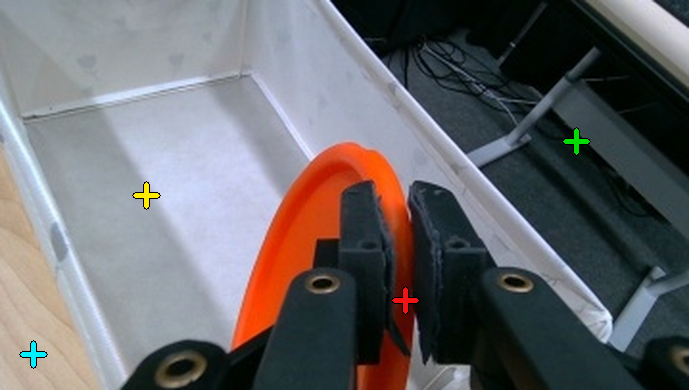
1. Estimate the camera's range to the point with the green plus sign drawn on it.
1885mm.
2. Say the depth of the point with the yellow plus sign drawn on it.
433mm.
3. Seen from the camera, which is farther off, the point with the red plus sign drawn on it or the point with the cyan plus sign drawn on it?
The point with the cyan plus sign drawn on it.
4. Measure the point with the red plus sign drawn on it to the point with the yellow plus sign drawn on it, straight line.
402mm.
